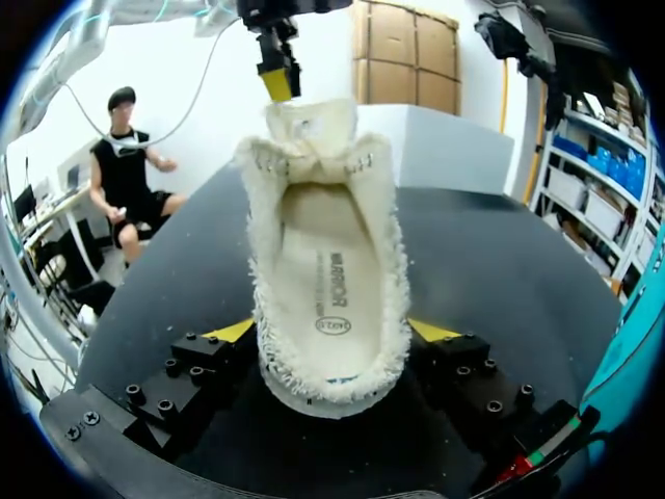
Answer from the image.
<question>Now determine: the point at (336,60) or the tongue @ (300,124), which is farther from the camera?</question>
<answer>point at (336,60)</answer>
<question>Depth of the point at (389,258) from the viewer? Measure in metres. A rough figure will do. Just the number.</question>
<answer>0.11</answer>
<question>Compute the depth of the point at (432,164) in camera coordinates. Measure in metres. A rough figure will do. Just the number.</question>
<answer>0.34</answer>
